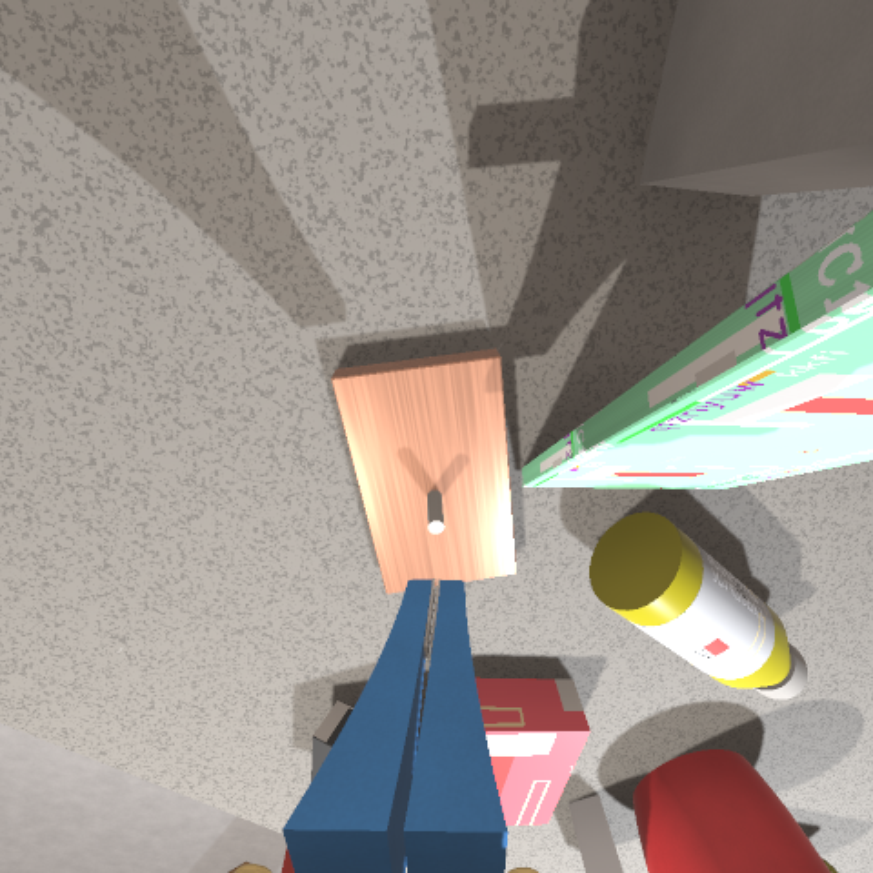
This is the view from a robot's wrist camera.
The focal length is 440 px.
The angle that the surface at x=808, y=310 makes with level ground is 90 degrees.
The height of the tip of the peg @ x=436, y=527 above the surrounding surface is 2.0 centimeters.
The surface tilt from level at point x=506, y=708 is 90 degrees.
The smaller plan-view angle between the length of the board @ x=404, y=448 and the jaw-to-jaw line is 84 degrees.
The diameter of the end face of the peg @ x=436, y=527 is 0.6 centimeters.
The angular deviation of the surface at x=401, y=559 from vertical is 90 degrees.
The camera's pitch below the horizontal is 64 degrees.
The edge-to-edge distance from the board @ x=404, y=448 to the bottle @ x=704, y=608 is 3.2 centimeters.
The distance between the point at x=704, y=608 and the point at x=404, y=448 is 13.2 centimeters.
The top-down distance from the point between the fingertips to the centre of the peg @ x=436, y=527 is 0.3 centimeters.
